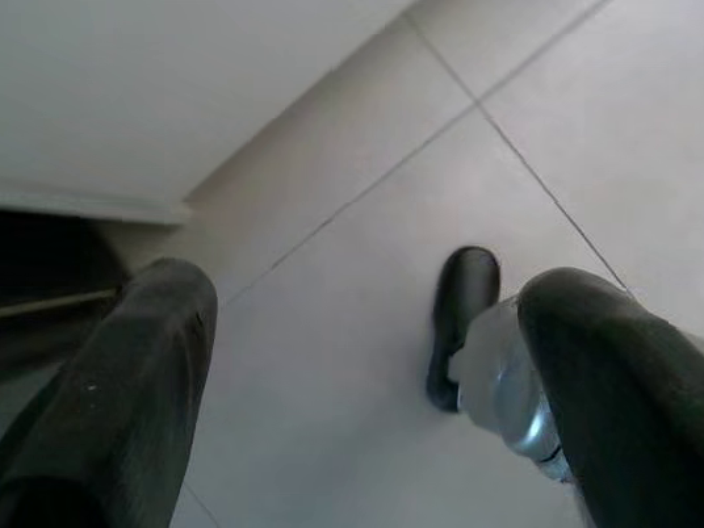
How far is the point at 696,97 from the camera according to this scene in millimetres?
588

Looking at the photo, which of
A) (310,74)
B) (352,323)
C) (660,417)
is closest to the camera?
(660,417)

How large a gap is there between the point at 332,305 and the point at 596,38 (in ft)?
1.374

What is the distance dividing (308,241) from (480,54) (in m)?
0.288

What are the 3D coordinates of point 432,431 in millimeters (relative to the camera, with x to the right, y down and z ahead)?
(93, 195, 624)

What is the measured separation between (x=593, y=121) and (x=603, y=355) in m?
0.597

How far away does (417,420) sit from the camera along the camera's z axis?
24.65 inches

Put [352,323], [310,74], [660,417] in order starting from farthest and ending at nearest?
[352,323], [310,74], [660,417]

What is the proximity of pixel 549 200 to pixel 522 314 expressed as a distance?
545mm

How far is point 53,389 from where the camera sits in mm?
61

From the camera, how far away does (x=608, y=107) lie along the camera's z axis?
59.6cm

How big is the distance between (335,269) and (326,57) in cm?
24.0

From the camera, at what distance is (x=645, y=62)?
0.591m

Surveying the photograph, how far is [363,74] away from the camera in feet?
2.013

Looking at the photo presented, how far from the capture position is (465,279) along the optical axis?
0.593 m

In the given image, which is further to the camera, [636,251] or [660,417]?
[636,251]

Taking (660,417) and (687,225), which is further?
(687,225)

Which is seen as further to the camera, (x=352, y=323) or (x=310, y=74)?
(x=352, y=323)

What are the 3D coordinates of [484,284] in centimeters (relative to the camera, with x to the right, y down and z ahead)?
(14.4, 2.2, 59.1)

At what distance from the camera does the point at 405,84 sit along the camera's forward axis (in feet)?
2.012

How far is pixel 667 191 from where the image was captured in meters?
0.595

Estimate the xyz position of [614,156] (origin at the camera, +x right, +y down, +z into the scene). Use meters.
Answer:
(0.289, -0.118, 0.598)

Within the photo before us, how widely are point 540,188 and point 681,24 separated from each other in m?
0.227
